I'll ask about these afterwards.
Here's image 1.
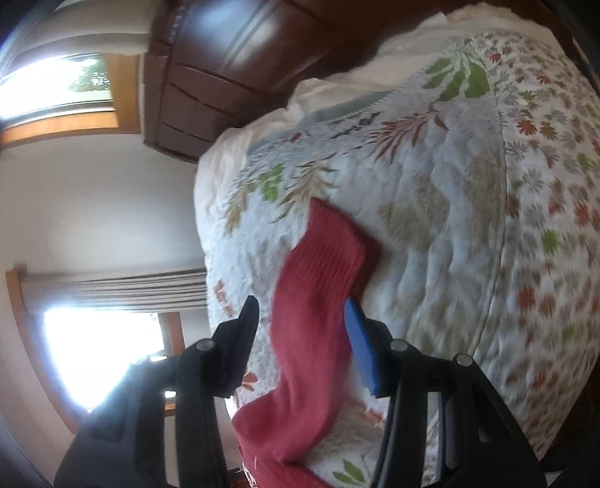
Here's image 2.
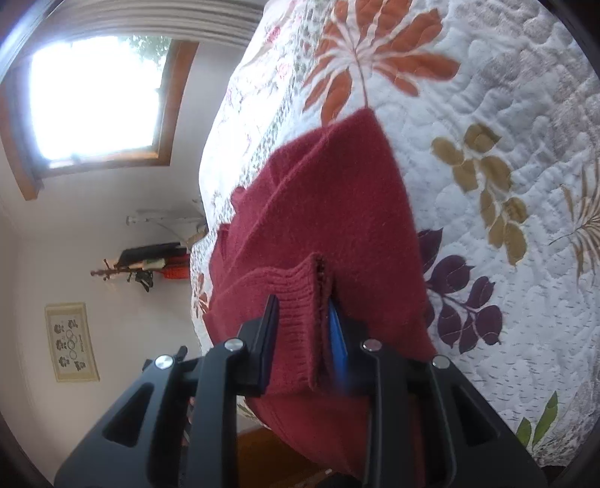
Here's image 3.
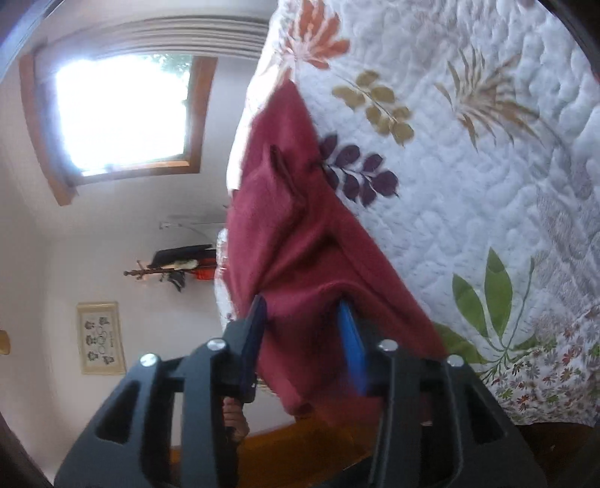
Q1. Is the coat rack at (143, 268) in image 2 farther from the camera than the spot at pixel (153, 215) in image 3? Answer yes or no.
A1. No.

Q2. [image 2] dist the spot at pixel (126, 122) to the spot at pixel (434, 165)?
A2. 2353 mm.

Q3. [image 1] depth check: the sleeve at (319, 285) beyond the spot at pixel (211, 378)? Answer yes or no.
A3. Yes.

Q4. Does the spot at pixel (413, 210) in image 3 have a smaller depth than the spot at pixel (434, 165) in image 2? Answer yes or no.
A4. No.

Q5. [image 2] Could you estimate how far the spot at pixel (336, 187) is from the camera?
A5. 121 mm.

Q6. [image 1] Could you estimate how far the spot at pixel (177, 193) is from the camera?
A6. 1675 mm.

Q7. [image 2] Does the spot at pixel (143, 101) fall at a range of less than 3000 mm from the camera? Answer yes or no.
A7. Yes.

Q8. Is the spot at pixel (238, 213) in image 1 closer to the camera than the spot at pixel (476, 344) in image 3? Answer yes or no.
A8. No.

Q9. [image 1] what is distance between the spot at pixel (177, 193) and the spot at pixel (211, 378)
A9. 1948 mm.

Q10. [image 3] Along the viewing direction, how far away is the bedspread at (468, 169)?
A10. 129 mm.

